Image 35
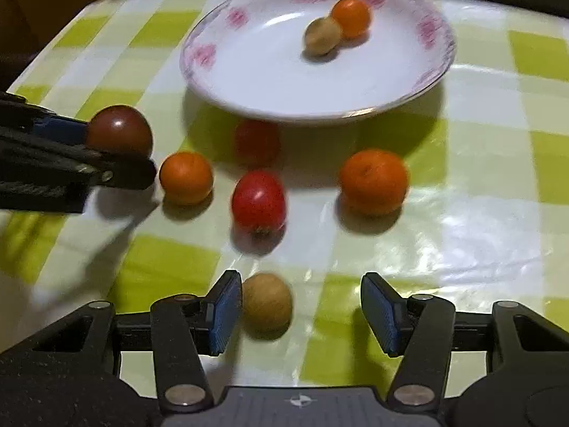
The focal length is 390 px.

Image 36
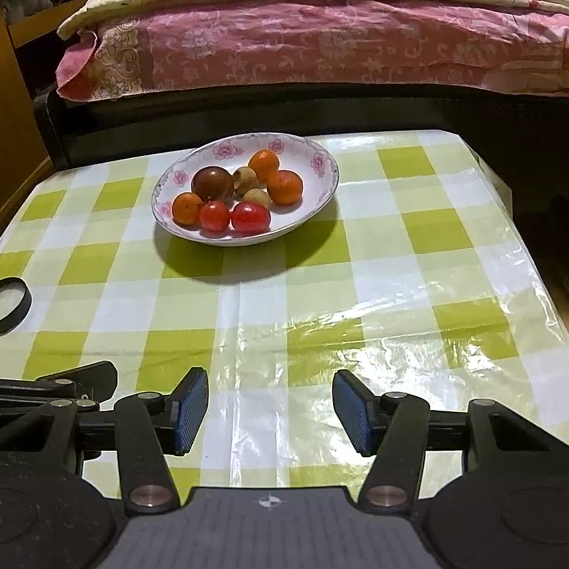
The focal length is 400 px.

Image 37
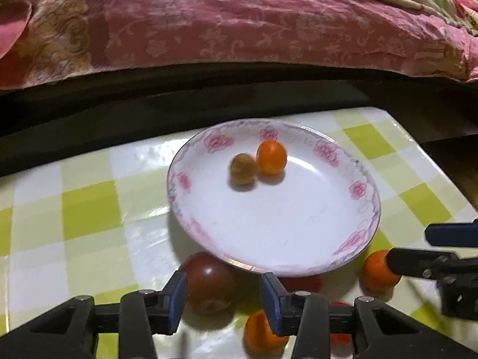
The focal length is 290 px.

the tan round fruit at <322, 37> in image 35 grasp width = 2.6 cm
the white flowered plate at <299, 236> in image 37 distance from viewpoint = 23.7 cm
